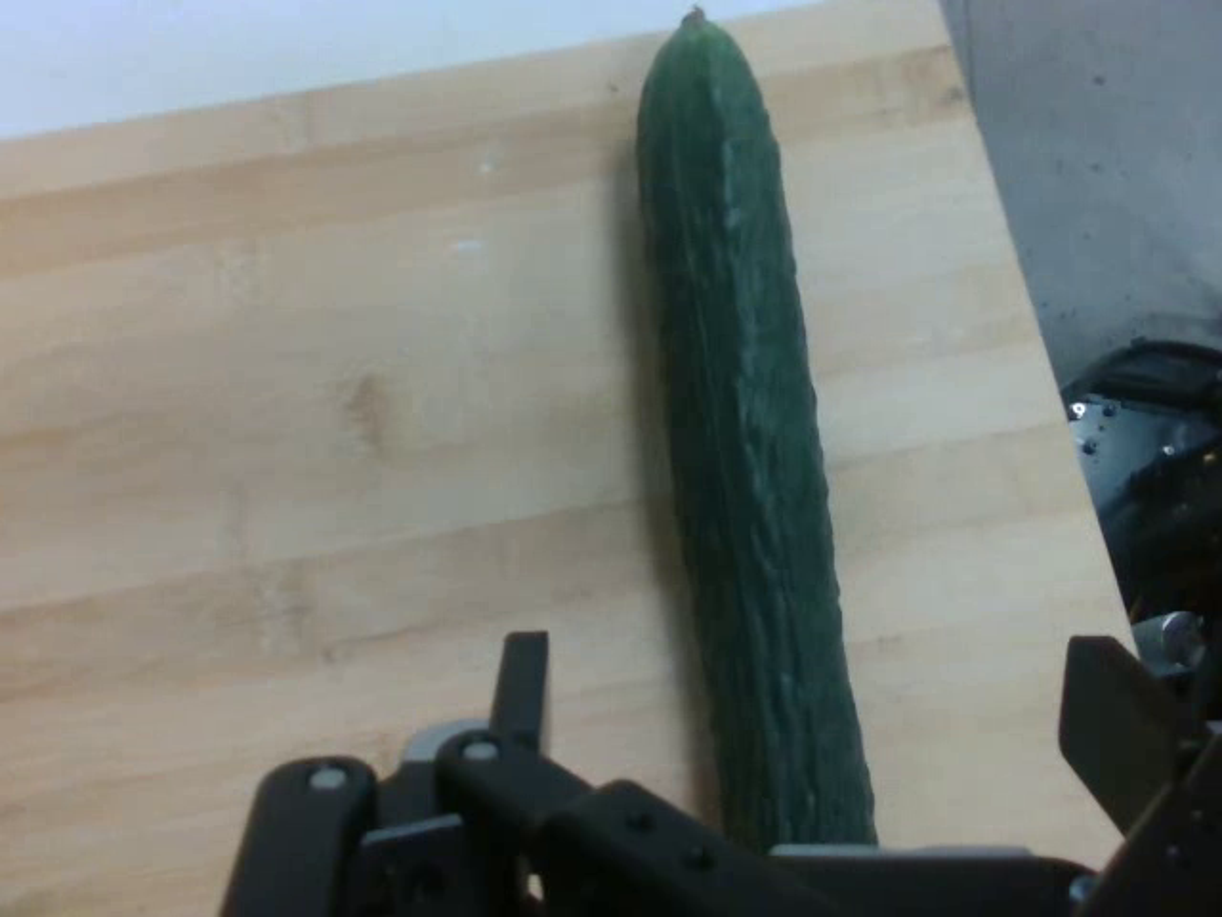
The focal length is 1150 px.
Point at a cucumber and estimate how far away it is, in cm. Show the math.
Location: (739, 396)
Endpoints: (671, 442), (815, 421)
Size in the image = √((815 - 671)² + (442 - 421)²) = 146 px
Physical size ≈ 3.6 cm
Depth = focal length · physical size / size in the image = 1150 · 3.6 / 146 = 28.4 cm
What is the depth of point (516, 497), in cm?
31.3
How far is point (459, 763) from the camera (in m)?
0.126
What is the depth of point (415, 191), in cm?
33.7
